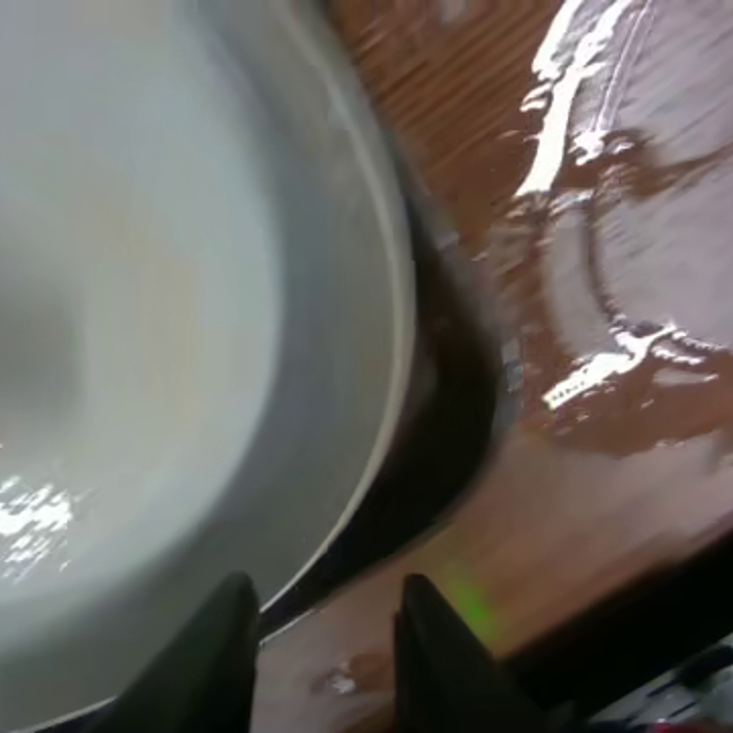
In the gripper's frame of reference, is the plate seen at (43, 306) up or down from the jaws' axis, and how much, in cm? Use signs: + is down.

-3.2

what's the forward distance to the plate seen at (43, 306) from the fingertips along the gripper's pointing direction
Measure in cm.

3.9

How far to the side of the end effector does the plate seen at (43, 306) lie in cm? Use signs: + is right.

-5.0

